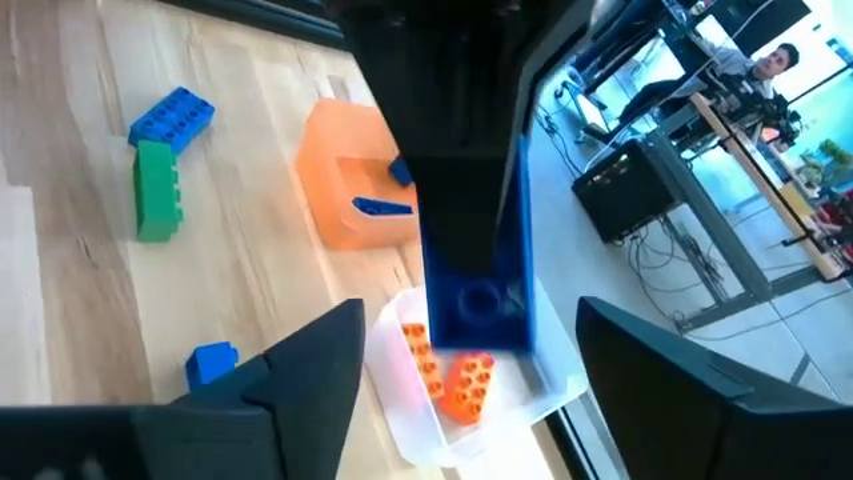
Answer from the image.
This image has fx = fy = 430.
After turning this image 90 degrees to the left, is the blue block located at [179, 118] in the bottom or top half? Answer: Bottom
Which vertical rule-of-thirds line is the blue brick located at [215, 358] nearer to: right or left? Answer: Left
Judging by the camera image, is 'the gripper is not to the right of the blue brick located at [215, 358]' false or true? Answer: False
Taking the top-left corner as the origin, which would have the maximum y pixel coordinate, the blue block located at [179, 118] or the blue brick located at [215, 358]? Answer: The blue brick
